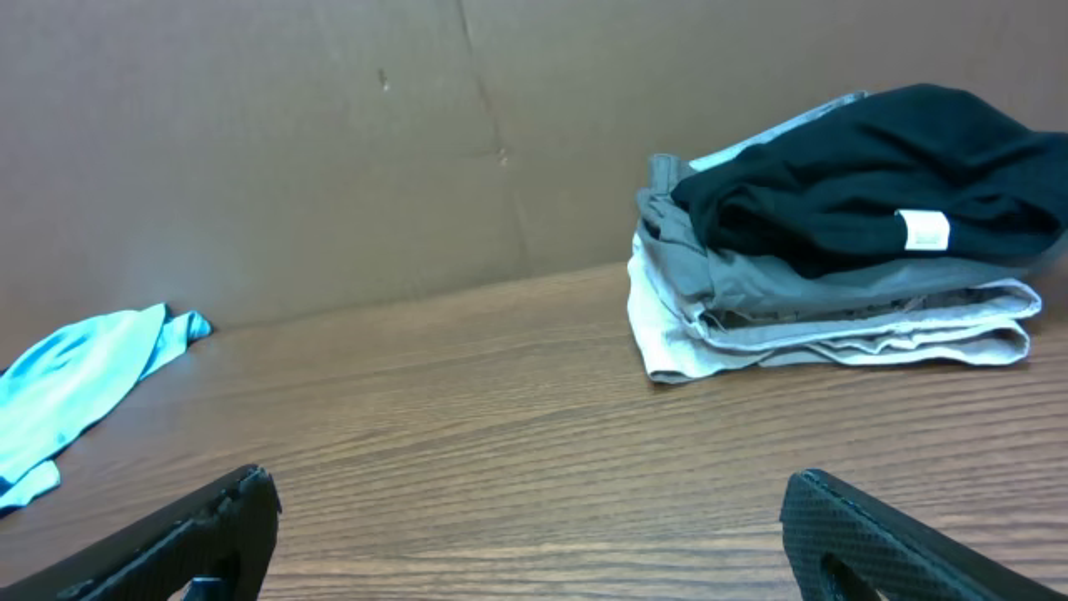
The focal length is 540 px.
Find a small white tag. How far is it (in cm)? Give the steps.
Pixel: (925, 222)
Endpoints: (907, 229), (949, 232)
Size in pixels = √((949 − 907)² + (232 − 229)²) = 42 px
Physical size ≈ 2.7 cm
Depth = focal length × physical size ÷ size in pixels = 540 × 2.7 ÷ 42 = 34.7 cm
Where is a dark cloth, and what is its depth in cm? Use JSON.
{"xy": [918, 149], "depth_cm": 41.3}
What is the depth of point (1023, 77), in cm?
52.8
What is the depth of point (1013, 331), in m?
0.347
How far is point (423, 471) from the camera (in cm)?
38.6
